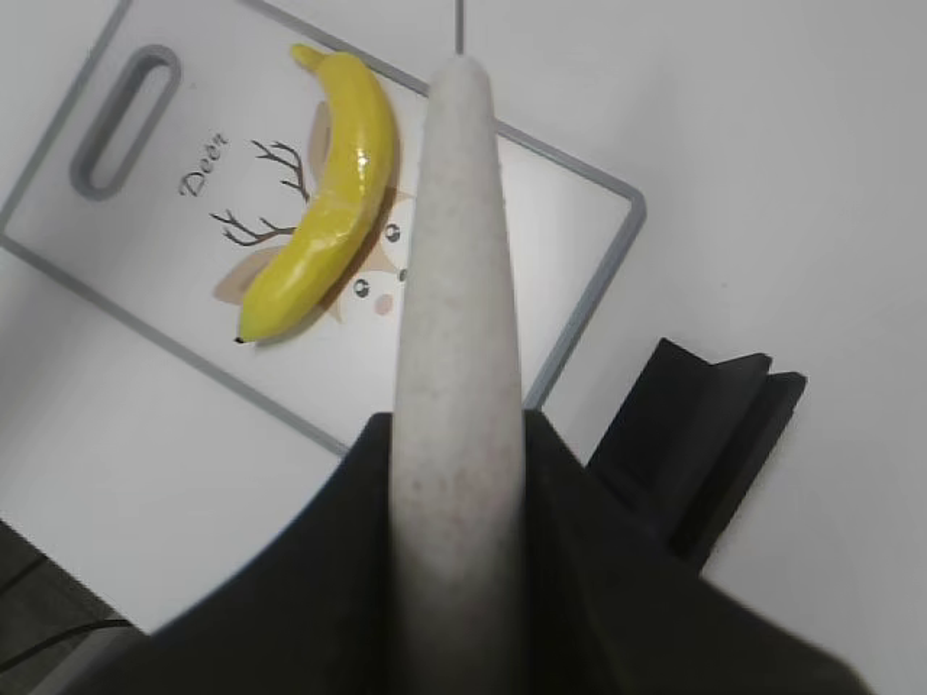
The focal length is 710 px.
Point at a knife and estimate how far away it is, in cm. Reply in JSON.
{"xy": [456, 217], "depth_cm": 11.7}
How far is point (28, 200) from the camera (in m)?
0.473
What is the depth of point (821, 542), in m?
0.377
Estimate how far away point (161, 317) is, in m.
0.448
